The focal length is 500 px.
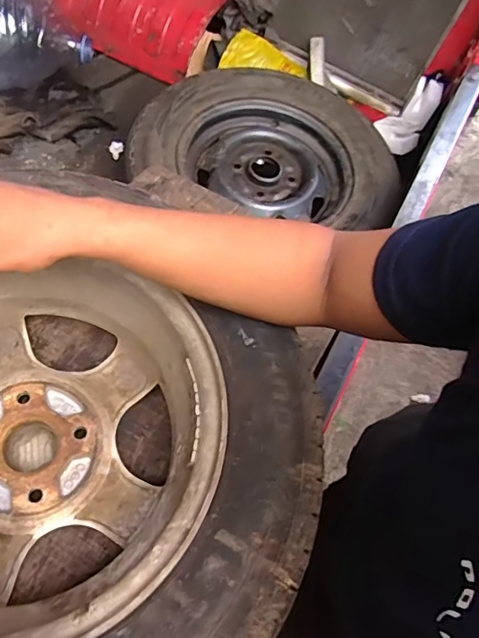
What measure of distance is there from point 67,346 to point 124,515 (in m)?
0.208

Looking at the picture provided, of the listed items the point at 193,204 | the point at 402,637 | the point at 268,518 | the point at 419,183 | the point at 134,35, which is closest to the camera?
the point at 402,637

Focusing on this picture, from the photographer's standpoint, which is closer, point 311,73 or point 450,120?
point 450,120

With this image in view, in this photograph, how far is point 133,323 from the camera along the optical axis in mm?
501

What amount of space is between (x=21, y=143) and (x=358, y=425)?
115.7 centimetres

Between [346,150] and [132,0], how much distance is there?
27.86 inches

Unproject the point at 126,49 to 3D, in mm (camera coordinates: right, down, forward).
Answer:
(-301, -700, 1302)

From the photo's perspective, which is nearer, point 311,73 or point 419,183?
point 419,183

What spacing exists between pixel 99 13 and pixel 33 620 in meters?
1.394

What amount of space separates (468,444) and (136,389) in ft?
1.173

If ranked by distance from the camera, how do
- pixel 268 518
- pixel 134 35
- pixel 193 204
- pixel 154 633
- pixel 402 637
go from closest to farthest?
1. pixel 402 637
2. pixel 154 633
3. pixel 268 518
4. pixel 193 204
5. pixel 134 35

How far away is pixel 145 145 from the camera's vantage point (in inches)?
37.35

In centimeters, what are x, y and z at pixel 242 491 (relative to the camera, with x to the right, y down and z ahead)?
(0.1, 13.0, 37.5)

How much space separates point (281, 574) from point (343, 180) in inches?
33.77

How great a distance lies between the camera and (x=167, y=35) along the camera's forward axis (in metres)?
1.244

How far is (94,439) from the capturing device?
0.490 meters

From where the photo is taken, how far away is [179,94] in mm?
1016

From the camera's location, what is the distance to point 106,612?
33.0cm

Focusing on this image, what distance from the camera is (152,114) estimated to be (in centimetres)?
97.1

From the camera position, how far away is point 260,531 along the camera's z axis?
358 mm

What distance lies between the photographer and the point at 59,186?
0.482m

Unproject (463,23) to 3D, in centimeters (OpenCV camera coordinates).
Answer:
(46.2, -61.8, 111.0)

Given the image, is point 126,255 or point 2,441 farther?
point 2,441
